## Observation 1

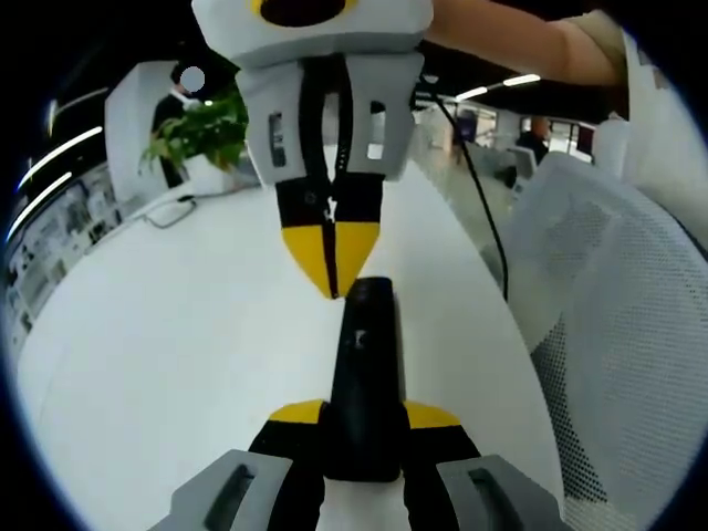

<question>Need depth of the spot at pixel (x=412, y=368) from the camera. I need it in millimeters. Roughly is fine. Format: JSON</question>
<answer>{"answer_mm": 143}</answer>
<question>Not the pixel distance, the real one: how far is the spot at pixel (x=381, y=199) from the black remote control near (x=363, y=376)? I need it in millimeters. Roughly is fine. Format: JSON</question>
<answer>{"answer_mm": 93}</answer>
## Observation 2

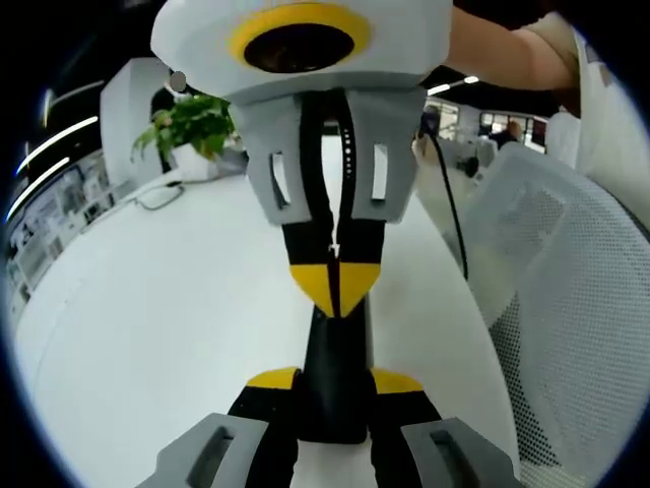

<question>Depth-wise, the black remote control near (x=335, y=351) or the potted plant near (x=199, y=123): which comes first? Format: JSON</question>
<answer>{"answer": "black remote control"}</answer>
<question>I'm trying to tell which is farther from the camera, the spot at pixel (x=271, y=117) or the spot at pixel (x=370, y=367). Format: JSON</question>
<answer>{"answer": "spot at pixel (x=370, y=367)"}</answer>
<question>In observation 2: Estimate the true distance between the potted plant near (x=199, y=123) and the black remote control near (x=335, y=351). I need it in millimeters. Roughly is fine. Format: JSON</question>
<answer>{"answer_mm": 603}</answer>
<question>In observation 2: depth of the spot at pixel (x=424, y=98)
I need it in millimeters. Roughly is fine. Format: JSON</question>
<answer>{"answer_mm": 61}</answer>
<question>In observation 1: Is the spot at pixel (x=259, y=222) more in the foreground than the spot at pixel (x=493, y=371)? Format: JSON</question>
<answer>{"answer": false}</answer>
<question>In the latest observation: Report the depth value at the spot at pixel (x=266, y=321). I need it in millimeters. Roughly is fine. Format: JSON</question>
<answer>{"answer_mm": 157}</answer>
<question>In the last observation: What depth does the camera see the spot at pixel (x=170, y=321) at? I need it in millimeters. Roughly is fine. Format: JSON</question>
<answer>{"answer_mm": 148}</answer>
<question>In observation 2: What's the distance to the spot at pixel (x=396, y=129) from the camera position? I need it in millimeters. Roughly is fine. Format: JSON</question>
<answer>{"answer_mm": 73}</answer>
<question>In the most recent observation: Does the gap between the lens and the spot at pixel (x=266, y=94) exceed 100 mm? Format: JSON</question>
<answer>{"answer": false}</answer>
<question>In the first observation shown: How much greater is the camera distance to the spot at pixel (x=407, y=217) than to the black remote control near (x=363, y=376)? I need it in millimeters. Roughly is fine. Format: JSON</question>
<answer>{"answer_mm": 204}</answer>
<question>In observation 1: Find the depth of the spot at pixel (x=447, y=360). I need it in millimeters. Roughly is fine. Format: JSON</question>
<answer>{"answer_mm": 147}</answer>
